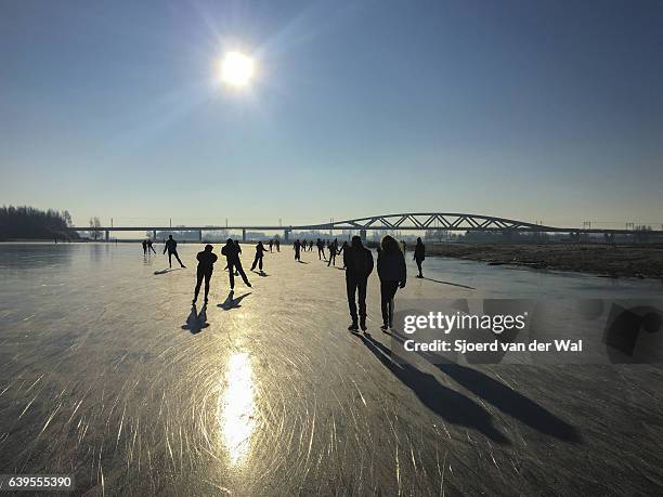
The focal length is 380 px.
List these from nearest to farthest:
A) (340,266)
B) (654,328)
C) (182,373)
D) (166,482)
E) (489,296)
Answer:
(166,482), (182,373), (654,328), (489,296), (340,266)

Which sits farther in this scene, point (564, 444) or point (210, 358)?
point (210, 358)

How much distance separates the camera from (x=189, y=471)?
8.79 ft

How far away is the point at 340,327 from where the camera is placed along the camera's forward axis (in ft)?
23.9

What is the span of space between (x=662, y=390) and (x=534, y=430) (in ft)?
6.89

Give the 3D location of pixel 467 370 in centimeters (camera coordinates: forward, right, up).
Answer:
(486, 176, -158)

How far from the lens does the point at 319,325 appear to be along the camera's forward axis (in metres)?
7.50

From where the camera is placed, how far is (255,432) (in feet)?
10.5

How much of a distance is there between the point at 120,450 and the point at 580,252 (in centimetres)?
4178

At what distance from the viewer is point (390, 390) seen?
13.8 feet

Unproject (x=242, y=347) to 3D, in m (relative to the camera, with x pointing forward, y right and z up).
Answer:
(5.88, -1.40, -1.54)

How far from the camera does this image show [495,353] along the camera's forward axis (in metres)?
5.66

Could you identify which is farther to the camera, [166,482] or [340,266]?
[340,266]

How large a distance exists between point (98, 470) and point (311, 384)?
2.16 metres

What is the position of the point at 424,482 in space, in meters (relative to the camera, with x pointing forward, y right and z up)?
(2.55, 0.63, -1.59)

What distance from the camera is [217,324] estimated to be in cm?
755

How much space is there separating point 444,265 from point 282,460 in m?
24.6

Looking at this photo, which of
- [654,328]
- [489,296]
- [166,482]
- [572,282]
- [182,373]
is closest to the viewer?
[166,482]

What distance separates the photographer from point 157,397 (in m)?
3.94

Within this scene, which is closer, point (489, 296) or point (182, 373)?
point (182, 373)

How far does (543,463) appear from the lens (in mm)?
2756

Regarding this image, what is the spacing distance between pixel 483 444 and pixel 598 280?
15184 millimetres

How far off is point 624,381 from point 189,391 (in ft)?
16.4
